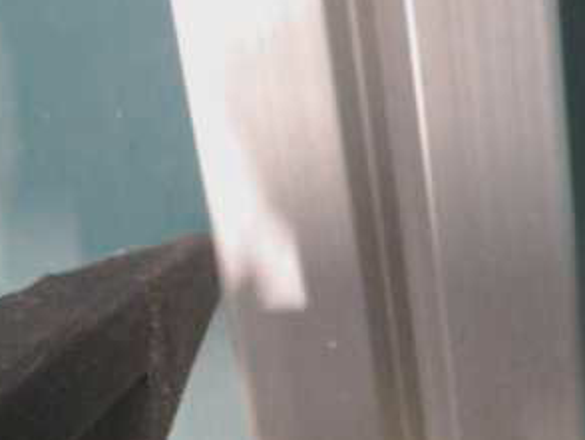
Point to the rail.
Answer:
(377,176)

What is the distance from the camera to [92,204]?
6.69 inches

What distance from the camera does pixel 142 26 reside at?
0.157m

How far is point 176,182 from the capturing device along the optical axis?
0.574 ft

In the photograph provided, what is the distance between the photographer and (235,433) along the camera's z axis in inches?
7.17

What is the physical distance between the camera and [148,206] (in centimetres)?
17.7

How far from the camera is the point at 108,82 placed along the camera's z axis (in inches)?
6.28
